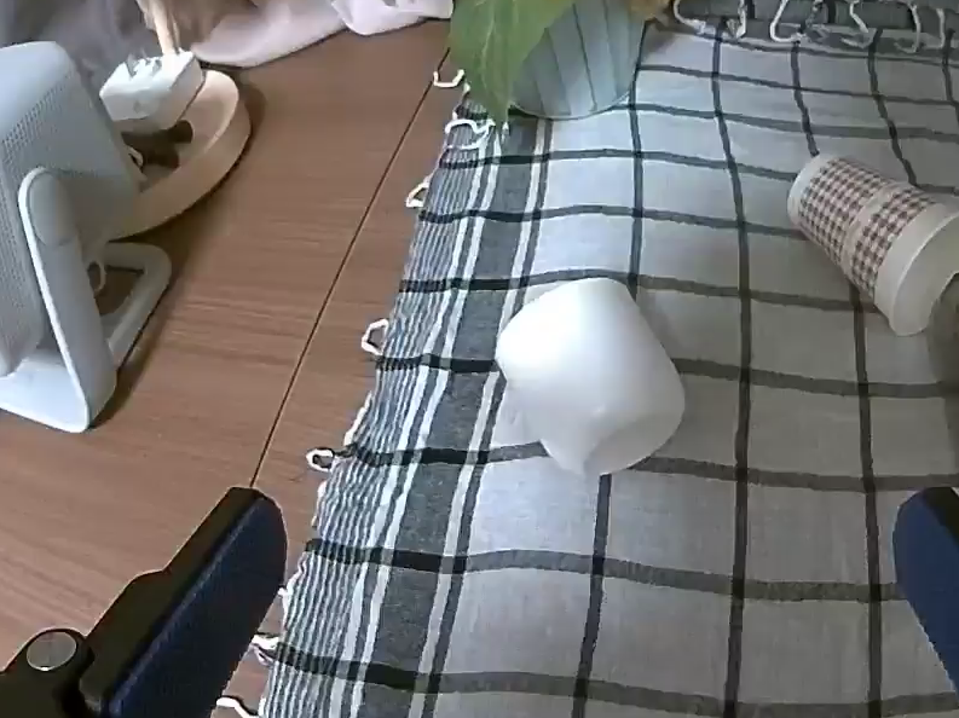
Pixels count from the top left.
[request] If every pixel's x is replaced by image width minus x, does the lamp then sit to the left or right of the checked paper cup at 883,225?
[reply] right
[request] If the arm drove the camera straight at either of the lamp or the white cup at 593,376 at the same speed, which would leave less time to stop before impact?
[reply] the white cup
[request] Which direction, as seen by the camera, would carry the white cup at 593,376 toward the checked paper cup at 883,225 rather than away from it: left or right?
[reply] right
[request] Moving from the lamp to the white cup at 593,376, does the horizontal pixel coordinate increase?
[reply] yes
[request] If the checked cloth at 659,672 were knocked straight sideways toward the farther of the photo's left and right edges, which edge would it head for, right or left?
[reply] left
